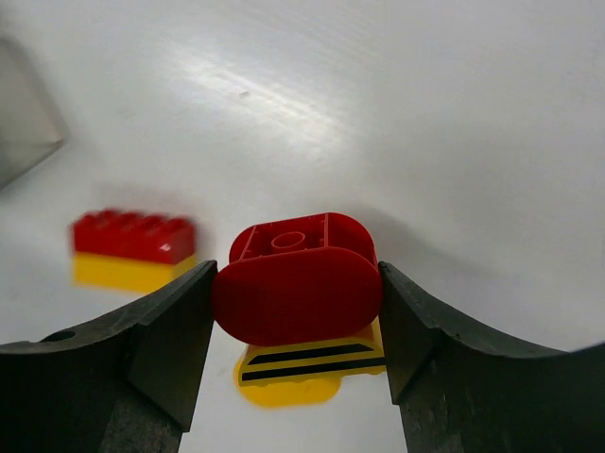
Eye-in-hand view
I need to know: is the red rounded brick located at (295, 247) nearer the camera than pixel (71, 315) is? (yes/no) yes
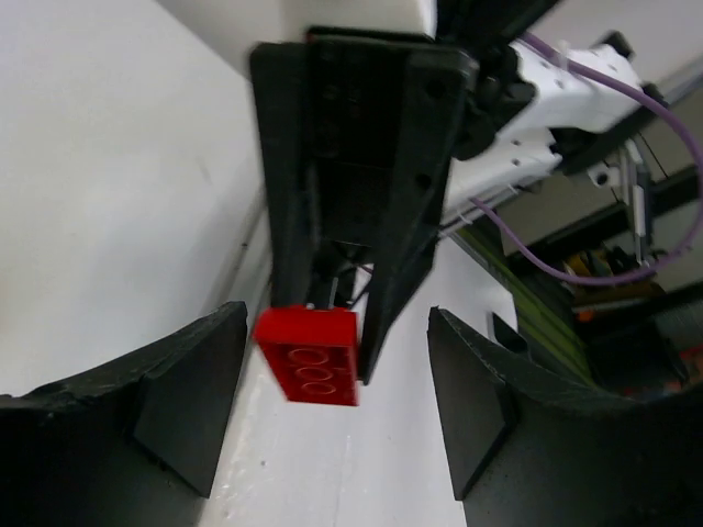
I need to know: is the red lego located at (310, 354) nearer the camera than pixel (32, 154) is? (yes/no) yes
